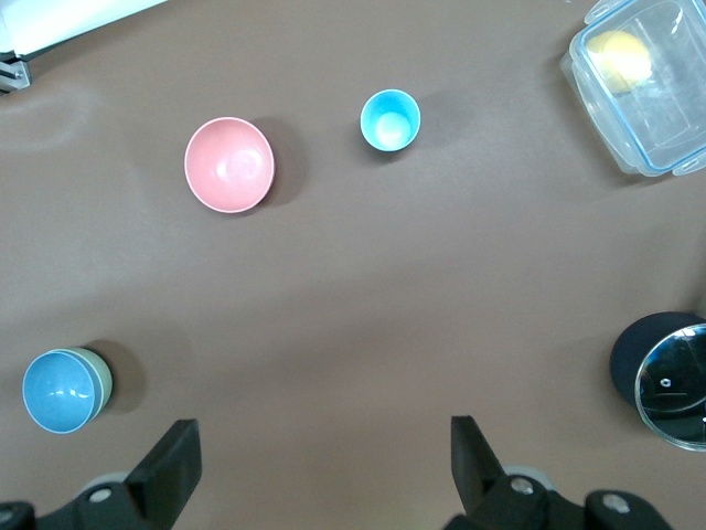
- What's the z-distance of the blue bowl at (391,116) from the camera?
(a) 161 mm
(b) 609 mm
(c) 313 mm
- (b)
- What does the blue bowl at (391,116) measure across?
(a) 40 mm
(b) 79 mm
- (b)
